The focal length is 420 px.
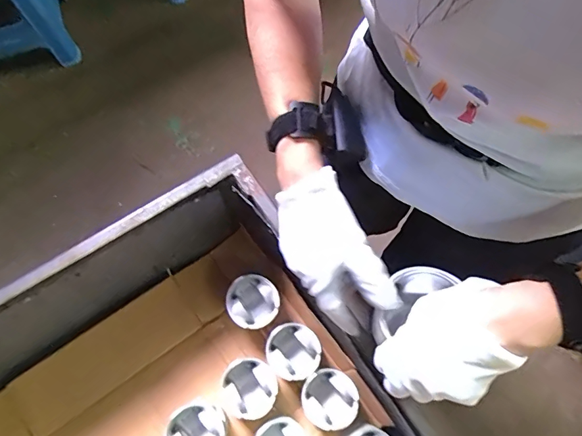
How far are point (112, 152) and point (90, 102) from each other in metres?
0.193

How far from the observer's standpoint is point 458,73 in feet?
0.835

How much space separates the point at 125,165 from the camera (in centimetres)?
146.2

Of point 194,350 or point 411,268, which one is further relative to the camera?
point 194,350

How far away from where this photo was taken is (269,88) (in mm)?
412

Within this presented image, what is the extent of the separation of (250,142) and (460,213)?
1085 millimetres

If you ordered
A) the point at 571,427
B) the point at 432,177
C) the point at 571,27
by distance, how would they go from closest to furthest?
the point at 571,27 → the point at 432,177 → the point at 571,427

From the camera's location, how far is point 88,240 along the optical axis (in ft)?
1.934

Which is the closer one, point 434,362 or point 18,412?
point 434,362

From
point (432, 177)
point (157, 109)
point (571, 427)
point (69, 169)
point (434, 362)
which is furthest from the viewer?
point (157, 109)

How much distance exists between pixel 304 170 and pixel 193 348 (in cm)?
50.1

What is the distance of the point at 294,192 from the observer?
40.3 cm

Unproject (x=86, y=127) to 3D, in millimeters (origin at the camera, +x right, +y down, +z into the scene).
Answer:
(-704, -311, 1455)

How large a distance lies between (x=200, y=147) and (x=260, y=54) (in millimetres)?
1032

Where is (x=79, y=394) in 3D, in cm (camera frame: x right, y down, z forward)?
(-37.4, 31.3, 74.6)

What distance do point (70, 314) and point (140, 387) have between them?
18.6 centimetres

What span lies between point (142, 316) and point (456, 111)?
68.5cm

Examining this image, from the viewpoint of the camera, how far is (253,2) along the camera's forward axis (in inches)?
16.05

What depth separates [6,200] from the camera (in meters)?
1.253

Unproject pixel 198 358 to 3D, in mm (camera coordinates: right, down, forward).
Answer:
(-167, 254, 763)

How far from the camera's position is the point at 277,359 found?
72.8cm

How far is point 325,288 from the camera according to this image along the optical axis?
0.404 metres

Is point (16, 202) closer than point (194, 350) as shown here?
No
